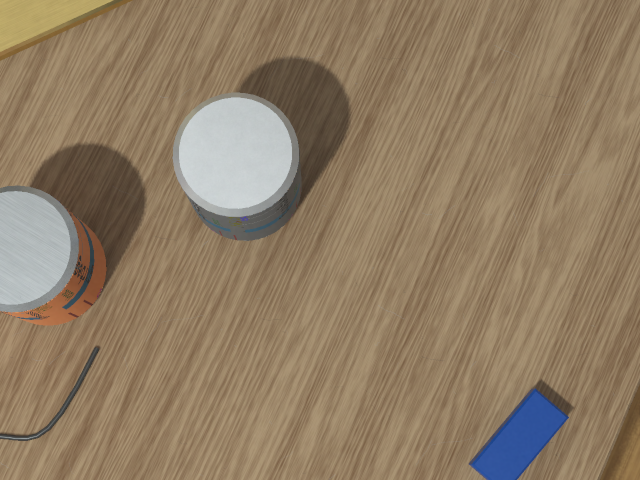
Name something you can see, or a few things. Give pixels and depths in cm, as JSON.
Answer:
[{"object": "block", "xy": [519, 438], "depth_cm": 84.7}]

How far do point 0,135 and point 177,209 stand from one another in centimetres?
12.9

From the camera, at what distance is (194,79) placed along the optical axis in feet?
2.951

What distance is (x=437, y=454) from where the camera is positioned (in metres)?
0.865

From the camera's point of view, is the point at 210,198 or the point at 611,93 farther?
the point at 611,93

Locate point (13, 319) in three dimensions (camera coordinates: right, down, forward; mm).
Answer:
(-200, 52, 877)

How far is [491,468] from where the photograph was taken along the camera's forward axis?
845mm

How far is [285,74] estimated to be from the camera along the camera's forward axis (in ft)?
2.952

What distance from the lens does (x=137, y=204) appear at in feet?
2.912

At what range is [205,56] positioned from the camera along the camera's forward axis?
902mm

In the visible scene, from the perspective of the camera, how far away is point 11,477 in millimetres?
863

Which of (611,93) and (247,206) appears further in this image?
(611,93)

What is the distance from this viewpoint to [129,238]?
0.885m

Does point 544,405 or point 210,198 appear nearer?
point 210,198

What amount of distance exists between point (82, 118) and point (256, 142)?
169mm

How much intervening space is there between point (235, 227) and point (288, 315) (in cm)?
8.6

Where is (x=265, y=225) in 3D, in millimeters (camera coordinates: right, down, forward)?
(-34, -9, 834)

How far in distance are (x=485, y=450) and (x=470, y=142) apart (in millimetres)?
203
